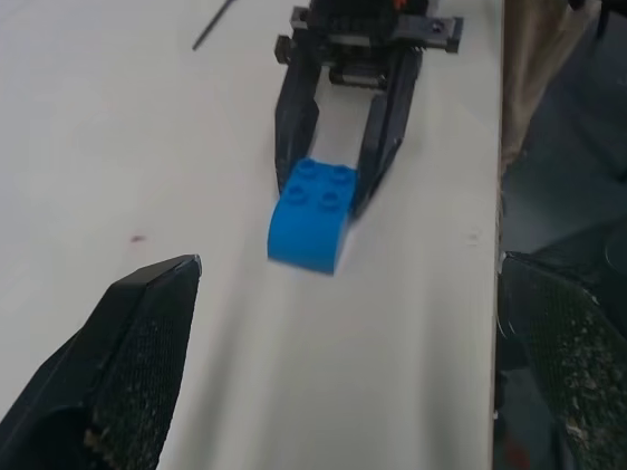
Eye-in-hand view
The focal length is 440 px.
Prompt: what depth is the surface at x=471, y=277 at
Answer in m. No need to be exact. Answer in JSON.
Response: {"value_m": 0.19}

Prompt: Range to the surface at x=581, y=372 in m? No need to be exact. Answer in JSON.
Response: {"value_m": 0.07}

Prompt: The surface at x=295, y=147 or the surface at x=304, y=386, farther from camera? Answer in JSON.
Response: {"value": "surface at x=295, y=147"}

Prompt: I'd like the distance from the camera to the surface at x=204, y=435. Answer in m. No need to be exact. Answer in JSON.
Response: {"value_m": 0.16}

